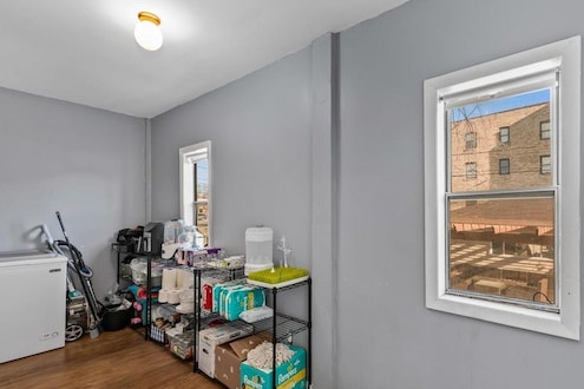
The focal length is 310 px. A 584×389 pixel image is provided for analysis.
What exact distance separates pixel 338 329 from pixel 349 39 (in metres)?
1.98

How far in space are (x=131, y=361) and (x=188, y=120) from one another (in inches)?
98.4

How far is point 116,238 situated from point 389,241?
3.55 metres

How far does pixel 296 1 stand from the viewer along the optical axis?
6.25ft

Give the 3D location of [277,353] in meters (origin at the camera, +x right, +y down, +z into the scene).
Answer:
(-0.09, 1.11, 2.16)

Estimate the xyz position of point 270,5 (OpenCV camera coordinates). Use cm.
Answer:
(-12, -113, 195)

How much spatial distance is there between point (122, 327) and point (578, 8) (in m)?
4.53

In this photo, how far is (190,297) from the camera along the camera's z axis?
9.71 ft

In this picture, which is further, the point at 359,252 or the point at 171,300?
the point at 171,300

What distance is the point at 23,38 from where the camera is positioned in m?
2.42

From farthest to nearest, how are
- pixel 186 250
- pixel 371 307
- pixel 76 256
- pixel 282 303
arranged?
pixel 76 256 > pixel 186 250 > pixel 282 303 > pixel 371 307

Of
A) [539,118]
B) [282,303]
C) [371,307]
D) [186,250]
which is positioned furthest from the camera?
[186,250]

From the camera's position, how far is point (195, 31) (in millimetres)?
2258

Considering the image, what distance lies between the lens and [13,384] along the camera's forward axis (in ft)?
8.28

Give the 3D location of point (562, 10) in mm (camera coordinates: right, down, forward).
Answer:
(1175, -799, 1326)

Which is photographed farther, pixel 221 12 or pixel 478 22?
pixel 221 12

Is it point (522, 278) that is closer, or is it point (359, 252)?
point (522, 278)

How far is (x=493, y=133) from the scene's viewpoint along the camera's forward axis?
1.62 metres

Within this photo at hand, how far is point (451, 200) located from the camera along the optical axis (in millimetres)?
1710

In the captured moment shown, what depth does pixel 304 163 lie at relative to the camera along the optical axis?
2.40m

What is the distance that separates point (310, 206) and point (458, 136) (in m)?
1.08

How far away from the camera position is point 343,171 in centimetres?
214

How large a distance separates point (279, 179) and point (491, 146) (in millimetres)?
1531
